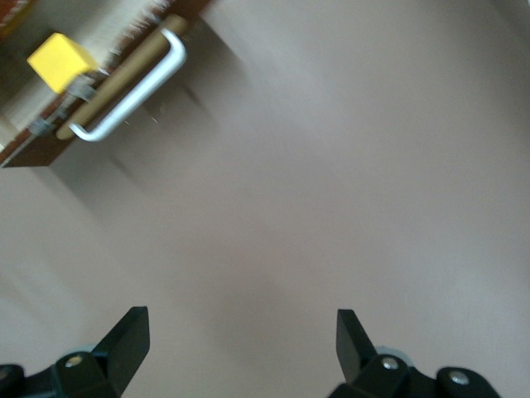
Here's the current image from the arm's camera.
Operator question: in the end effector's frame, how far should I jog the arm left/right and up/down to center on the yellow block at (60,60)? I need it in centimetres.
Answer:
In the gripper's own frame, pointing the fingers straight at the yellow block at (60,60) calls for a shift of 22.1 centimetres left and 19.4 centimetres up.
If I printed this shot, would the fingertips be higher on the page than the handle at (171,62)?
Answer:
No.
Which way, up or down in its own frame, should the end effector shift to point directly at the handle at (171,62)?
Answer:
In the end effector's frame, the vertical direction toward the handle at (171,62) is up.
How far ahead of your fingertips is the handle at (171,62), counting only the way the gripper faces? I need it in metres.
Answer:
Roughly 0.236 metres.
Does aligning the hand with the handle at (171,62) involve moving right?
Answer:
No.
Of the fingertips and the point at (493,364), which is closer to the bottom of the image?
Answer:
The point at (493,364) is closer to the bottom edge than the fingertips.
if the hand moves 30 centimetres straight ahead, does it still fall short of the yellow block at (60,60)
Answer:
No.
